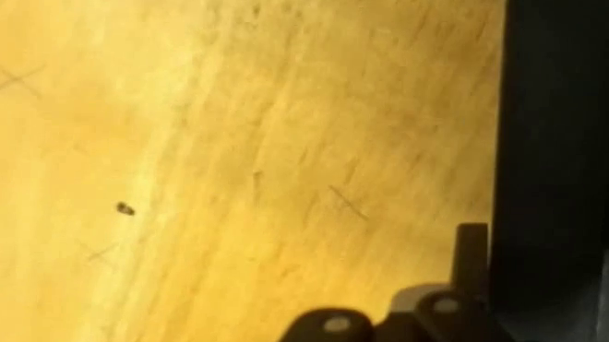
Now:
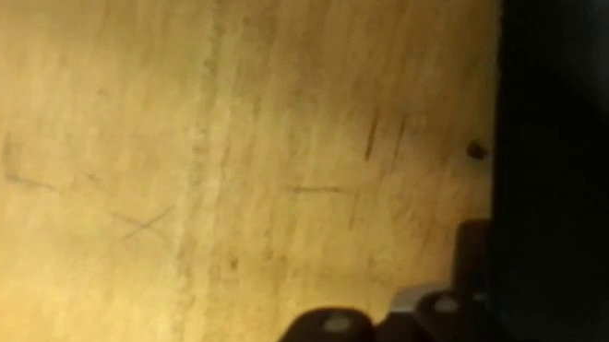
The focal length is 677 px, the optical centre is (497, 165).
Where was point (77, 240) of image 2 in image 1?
out of view
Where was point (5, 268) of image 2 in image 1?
out of view
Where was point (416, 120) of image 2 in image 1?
out of view
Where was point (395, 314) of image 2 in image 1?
on the gripper
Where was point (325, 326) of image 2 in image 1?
on the gripper
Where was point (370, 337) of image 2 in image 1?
on the gripper
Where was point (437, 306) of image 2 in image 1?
on the gripper
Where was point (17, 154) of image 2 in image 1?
out of view
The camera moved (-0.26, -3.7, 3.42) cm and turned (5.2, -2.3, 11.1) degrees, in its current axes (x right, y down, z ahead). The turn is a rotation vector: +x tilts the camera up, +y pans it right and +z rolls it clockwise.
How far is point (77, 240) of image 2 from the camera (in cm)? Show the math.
Match in image 1: out of view, so can't triangulate
Estimated depth ≈ 16.2 cm
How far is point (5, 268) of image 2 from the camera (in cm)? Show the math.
Match in image 1: out of view, so can't triangulate
Estimated depth ≈ 16.4 cm
